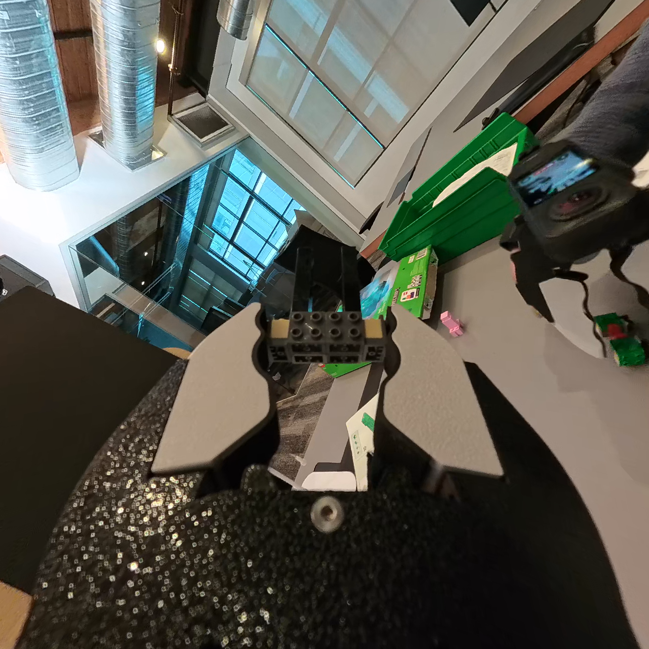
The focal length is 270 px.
Query: How far away does pixel (84, 264) sit from the point where this was shot? Report lengths in m. Number only.
Result: 2.88
Query: How far does pixel (272, 17) lie from the point of view of this shot? Report lengths in m. Number only.
Result: 3.21
Query: Estimate the distance between the camera and pixel (249, 135). Report lengths in m. Number only.
Result: 3.96
Query: What's the camera depth reading for pixel (18, 448)? Report lengths in m. Number only.
Result: 0.34
Query: What's the z-distance of pixel (66, 0) from the camera? Report lengths in m. Number only.
Result: 2.14
Query: Which has the larger depth value, pixel (432, 436) or pixel (563, 158)?
Result: pixel (563, 158)
